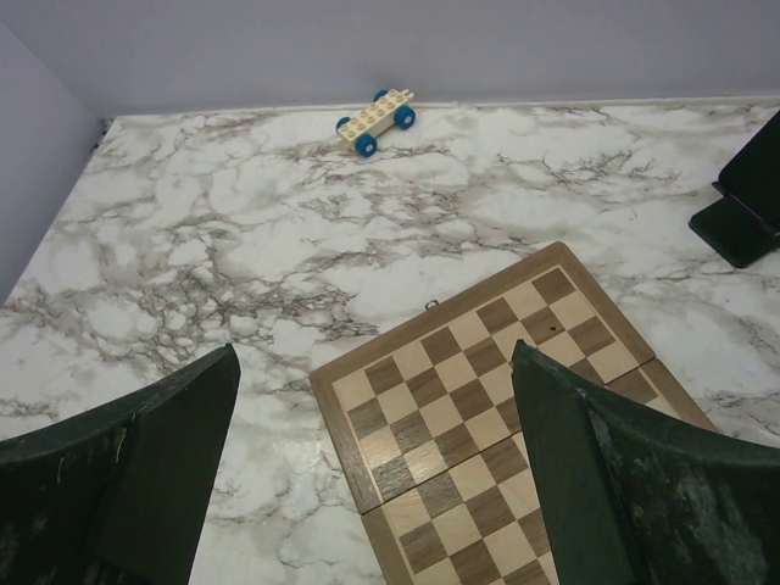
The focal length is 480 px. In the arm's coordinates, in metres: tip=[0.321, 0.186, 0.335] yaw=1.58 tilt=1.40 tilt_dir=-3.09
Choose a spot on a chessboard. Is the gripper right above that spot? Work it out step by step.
Chessboard: pixel (418, 407)
Where the gripper would land: (466, 488)
Gap right in the image ≈ -0.037 m
Gap up in the image ≈ 0.071 m
Image right, in the arm's axes = (cos(yaw), sin(yaw)) = (cos(1.58), sin(1.58)) = (-0.009, 1.000)
Image up, in the arm's axes = (-sin(yaw), cos(yaw)) = (-1.000, -0.009)
Move = gap right × image right + gap up × image up = -0.037 × (-0.009, 1.000) + 0.071 × (-1.000, -0.009) = (-0.071, -0.038) m
Goal = tip + move = (0.321, 0.186) + (-0.071, -0.038) = (0.250, 0.148) m
Length of the move = √((-0.071)² + (-0.038)²) = 0.081 m
Lined up (within 0.02 m)? 0.081 ≥ 0.02, so no
